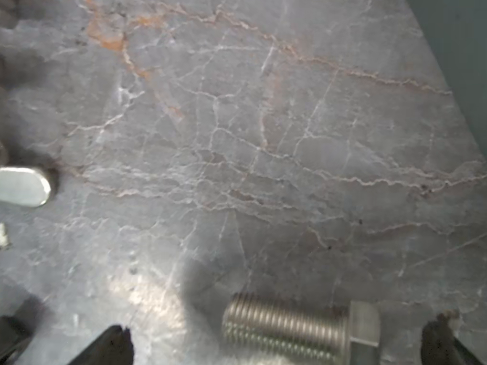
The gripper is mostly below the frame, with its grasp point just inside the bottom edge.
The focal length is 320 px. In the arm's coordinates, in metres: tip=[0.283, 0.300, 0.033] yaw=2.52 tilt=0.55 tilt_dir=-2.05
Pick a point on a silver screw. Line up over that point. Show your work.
Silver screw: pixel (303, 336)
Spot straight below the gripper: (273, 323)
Error right in the picture ≈ 0.011 m
Error up in the picture ≈ -0.003 m
Picture right, in the arm's axes = (cos(yaw), sin(yaw)) = (cos(2.52), sin(2.52)) = (-0.813, 0.582)
Picture up, in the arm's axes = (-sin(yaw), cos(yaw)) = (-0.582, -0.813)
Move = error right × picture right + error up × picture up = 0.011 × (-0.813, 0.582) + (-0.003) × (-0.582, -0.813) = (-0.007, 0.009) m
Target = tip + move = (0.283, 0.300) + (-0.007, 0.009) = (0.276, 0.309) m
Distance to move = √((-0.007)² + 0.009²) = 0.011 m
Lined up before moving (within 0.02 m)? 0.011 < 0.02, so yes
